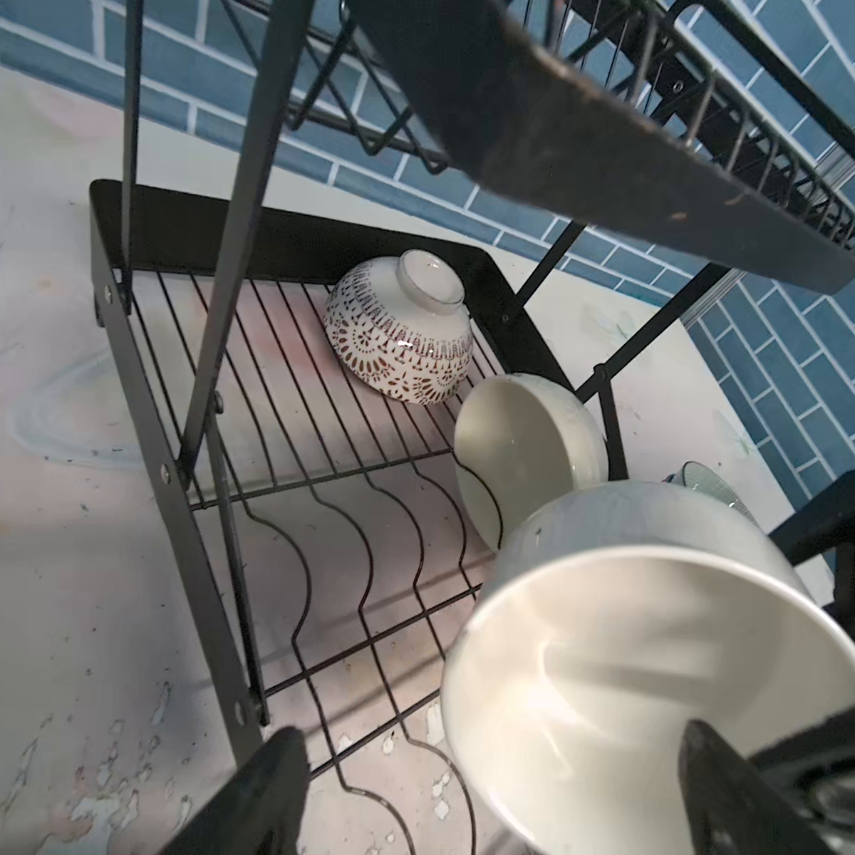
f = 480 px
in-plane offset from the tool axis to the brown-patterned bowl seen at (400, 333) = left by 0.054 metres / up by 0.020 metres
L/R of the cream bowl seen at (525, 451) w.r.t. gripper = right
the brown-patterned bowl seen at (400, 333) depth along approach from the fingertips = 0.257 metres
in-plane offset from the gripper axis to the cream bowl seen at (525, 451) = right by 0.027 metres / down by 0.042 metres
